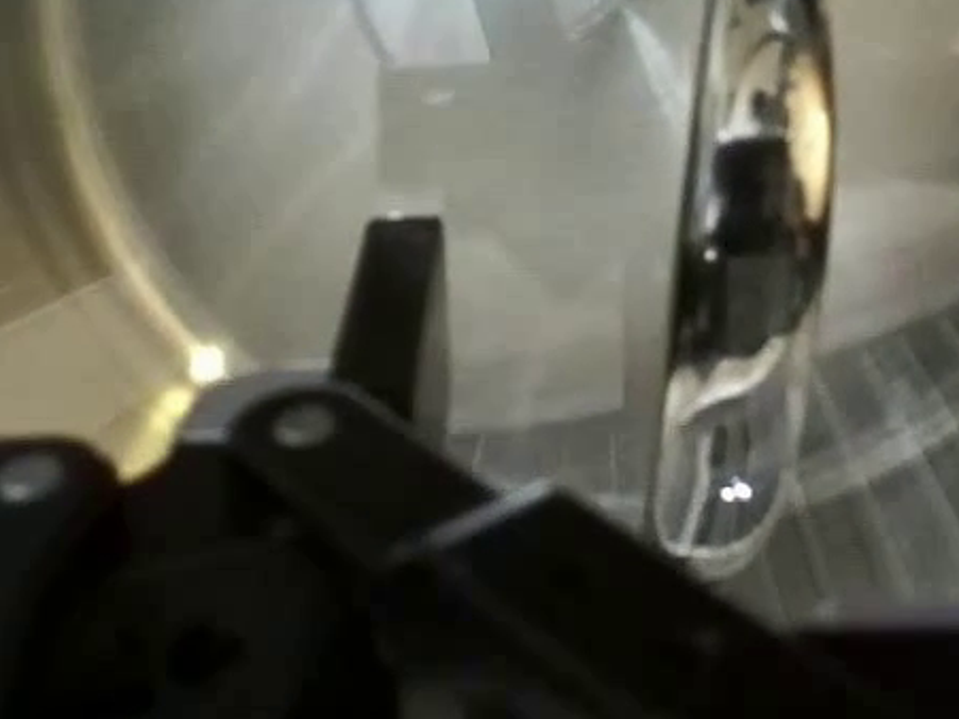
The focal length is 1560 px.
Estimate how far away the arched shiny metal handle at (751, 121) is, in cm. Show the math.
True span ≈ 1.5 cm
Endpoints: (689, 118), (837, 127)
Apparent span = √((837 − 689)² + (127 − 118)²) = 148 px
Depth = focal length × true span / apparent span = 1560 × 1.5 / 148 = 15.8 cm
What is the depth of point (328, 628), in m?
0.116
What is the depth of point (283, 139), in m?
0.322
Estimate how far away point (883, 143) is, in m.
0.323
